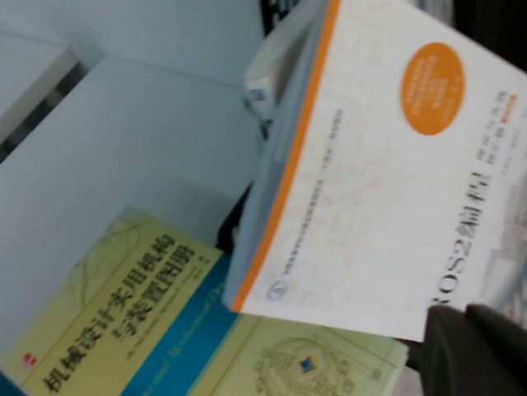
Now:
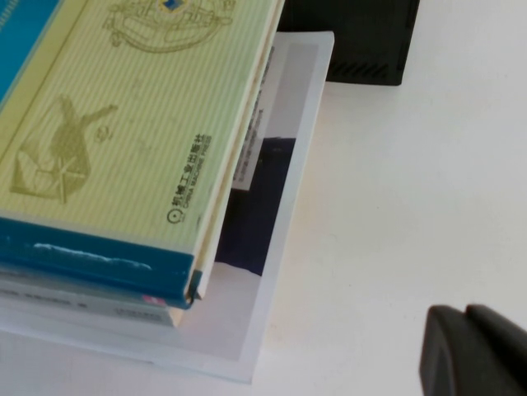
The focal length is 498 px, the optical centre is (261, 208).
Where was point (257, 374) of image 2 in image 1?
out of view
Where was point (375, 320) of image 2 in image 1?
out of view
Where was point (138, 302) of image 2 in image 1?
out of view
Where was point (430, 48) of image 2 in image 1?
out of view
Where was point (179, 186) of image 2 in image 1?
out of view
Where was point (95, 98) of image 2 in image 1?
out of view
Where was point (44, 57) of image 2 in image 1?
[209, 382]
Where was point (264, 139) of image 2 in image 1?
out of view
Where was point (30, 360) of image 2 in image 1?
out of view
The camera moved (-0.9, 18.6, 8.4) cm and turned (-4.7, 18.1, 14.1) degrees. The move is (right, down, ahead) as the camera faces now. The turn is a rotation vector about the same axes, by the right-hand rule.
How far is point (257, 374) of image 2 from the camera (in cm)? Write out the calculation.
In image 1: out of view, so can't triangulate
Depth by eye ≈ 27.6 cm
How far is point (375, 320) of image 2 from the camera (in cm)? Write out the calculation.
In image 1: out of view, so can't triangulate
Depth by eye ≈ 28.3 cm
